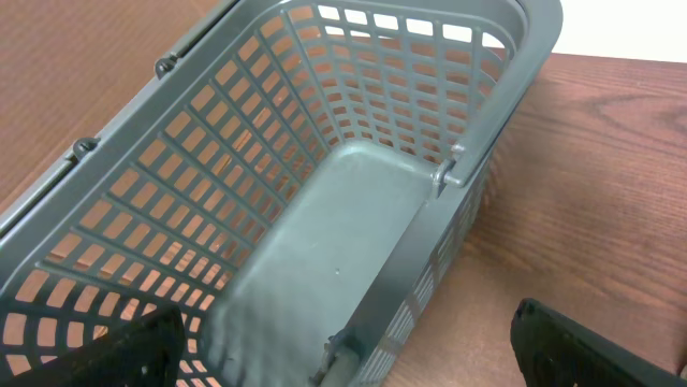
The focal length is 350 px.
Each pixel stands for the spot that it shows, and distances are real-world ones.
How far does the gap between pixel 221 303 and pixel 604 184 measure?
0.509 meters

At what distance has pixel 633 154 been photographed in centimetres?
42.8

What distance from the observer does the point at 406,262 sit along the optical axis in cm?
16.1

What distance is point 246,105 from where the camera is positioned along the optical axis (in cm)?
38.7

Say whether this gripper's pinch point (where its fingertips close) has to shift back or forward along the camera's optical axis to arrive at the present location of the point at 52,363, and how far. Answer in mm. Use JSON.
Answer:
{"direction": "back", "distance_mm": 35}

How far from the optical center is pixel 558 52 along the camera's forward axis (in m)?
0.540

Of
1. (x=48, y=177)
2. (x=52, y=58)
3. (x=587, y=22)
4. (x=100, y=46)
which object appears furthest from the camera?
(x=587, y=22)

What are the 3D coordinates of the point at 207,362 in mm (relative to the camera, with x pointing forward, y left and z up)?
(435, 175, -211)

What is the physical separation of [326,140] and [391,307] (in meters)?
0.377

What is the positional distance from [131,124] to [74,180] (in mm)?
64

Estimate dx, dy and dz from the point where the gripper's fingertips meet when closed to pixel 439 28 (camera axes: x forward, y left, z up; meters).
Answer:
(0.191, -0.078, 0.171)

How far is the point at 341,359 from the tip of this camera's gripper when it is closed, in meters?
0.062

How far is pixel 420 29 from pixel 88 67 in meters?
0.385

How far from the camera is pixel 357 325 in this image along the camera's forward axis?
0.503 ft

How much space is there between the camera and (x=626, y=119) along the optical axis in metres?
0.452

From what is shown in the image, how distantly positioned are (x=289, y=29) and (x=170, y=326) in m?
0.358

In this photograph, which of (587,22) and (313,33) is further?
(587,22)

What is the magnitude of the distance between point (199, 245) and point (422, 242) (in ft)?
1.063

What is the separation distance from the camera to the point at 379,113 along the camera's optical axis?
0.436 m

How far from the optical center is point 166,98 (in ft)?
1.040

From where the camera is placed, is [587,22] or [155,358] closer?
[155,358]

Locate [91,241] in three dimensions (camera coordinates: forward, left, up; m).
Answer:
(0.307, 0.227, -0.042)

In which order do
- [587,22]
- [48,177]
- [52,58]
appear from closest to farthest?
[48,177], [52,58], [587,22]

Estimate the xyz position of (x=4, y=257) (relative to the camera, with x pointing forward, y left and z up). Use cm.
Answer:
(26.2, 25.9, -4.8)

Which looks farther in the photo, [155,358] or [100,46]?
[100,46]

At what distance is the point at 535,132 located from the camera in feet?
1.585

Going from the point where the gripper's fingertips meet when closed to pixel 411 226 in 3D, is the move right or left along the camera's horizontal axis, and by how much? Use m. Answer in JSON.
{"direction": "right", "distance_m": 0.032}
